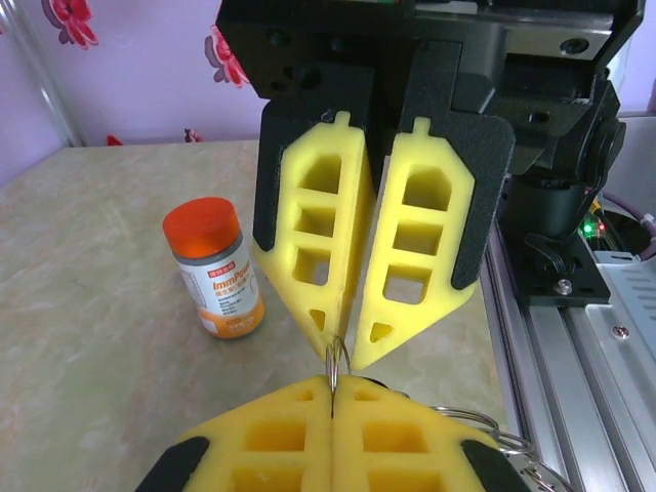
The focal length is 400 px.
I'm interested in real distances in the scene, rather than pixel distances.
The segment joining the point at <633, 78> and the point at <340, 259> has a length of 68.3 centimeters.
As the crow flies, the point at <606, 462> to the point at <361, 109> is 25.7 centimeters.
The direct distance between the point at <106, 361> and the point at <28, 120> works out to 60.3 centimeters.
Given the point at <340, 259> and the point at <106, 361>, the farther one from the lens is the point at <106, 361>.
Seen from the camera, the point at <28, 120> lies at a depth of 70.5 centimeters.
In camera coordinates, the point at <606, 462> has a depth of 23.1 centimeters.
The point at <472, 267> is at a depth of 9.4 centimeters.
